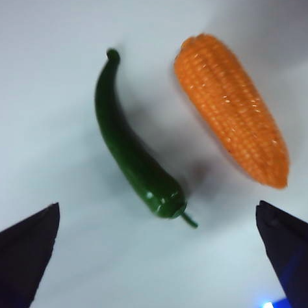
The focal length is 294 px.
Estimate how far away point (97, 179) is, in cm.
28.5
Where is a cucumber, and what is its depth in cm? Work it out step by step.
Location: (134, 152)
Edges: (100, 73), (168, 218)
Span in pixels = √((168 - 100)² + (218 - 73)²) = 160 px
True span ≈ 14.1 cm
Depth = focal length × true span / span in pixels = 294 × 14.1 / 160 = 25.9 cm
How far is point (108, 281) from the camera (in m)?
0.27
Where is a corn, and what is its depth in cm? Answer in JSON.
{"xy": [232, 112], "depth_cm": 21.6}
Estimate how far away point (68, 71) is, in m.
0.30
